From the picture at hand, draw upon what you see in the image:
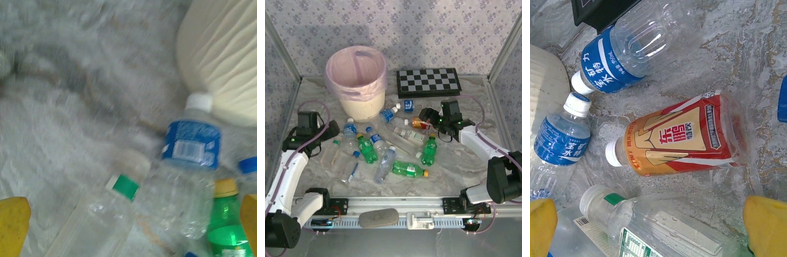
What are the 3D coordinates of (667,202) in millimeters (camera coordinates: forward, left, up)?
(222, -9, -78)

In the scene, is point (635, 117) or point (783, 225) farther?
point (635, 117)

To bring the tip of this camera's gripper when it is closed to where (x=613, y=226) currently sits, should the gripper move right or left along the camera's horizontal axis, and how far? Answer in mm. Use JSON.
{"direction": "left", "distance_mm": 38}

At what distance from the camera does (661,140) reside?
0.539 ft

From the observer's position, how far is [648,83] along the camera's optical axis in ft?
0.816

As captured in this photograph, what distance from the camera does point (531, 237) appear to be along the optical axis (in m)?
0.074

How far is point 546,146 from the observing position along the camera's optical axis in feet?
0.828

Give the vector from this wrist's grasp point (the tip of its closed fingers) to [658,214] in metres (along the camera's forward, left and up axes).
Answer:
(0.091, -0.003, -0.040)

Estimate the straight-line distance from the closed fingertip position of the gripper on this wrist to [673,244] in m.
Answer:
0.082

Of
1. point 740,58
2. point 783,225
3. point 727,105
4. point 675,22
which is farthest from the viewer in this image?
point 740,58

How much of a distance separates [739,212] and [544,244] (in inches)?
6.18

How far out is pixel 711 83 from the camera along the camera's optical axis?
0.206 metres

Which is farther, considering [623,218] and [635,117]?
[635,117]

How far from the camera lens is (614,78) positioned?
0.215 meters

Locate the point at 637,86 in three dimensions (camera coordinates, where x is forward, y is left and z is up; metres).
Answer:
(0.257, 0.026, 0.053)

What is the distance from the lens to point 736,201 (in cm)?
18.6

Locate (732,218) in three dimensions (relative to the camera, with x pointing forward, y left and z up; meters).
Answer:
(0.186, -0.065, -0.080)

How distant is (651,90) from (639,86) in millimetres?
20

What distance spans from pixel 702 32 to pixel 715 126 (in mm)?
122

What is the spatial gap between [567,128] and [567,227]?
4.58 inches

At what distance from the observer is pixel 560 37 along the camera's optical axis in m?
0.365

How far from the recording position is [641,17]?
180mm

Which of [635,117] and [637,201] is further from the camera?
[635,117]

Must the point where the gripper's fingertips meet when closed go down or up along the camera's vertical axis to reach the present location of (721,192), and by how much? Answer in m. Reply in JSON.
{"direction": "down", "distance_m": 0.023}

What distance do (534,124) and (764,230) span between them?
0.984 ft

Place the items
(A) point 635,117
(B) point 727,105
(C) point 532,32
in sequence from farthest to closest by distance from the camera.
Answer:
(C) point 532,32 → (A) point 635,117 → (B) point 727,105

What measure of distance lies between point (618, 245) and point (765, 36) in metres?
0.222
